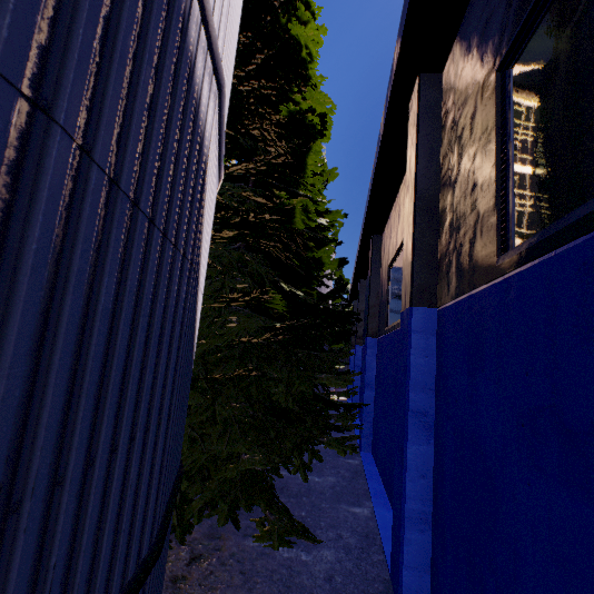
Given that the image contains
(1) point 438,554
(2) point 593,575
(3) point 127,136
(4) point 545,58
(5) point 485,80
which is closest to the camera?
(3) point 127,136

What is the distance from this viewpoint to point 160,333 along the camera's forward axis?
189cm

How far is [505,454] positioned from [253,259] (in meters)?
6.57

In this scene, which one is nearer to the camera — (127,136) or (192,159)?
(127,136)

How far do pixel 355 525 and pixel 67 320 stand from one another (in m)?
9.70

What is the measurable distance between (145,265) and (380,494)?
1150 cm

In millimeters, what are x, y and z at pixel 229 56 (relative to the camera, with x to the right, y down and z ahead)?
(-626, -2262, 3363)

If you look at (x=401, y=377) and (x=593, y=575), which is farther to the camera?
(x=401, y=377)

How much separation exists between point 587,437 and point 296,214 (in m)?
6.75

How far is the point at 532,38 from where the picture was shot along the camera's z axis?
3.86m

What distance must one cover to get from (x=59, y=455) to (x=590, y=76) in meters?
4.26

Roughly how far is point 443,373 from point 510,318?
8.04 ft

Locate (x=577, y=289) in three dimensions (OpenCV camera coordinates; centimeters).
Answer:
(215, -6, 263)

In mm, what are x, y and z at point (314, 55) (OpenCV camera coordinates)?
(506, -6875, 10073)

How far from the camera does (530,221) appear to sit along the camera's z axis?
3645 millimetres

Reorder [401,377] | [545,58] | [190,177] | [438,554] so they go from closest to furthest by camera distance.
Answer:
[190,177] → [545,58] → [438,554] → [401,377]

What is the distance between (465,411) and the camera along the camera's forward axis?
477 cm

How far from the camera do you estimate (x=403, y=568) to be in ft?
19.3

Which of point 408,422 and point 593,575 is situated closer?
point 593,575

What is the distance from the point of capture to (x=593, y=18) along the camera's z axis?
9.34ft

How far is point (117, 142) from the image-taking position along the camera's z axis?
48.9 inches

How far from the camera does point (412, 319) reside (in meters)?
6.56

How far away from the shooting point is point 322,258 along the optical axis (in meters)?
12.6
